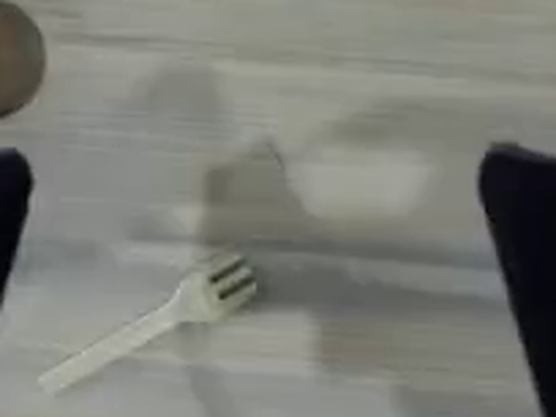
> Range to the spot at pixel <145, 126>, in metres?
Around 0.472 metres
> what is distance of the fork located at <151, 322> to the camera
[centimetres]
Around 47.4 centimetres
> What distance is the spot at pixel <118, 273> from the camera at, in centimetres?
Around 47.6 centimetres
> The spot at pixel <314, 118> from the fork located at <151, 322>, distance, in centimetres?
Around 12.3 centimetres
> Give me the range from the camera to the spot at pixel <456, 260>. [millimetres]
Around 474 millimetres
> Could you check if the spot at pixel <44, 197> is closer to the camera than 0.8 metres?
Yes
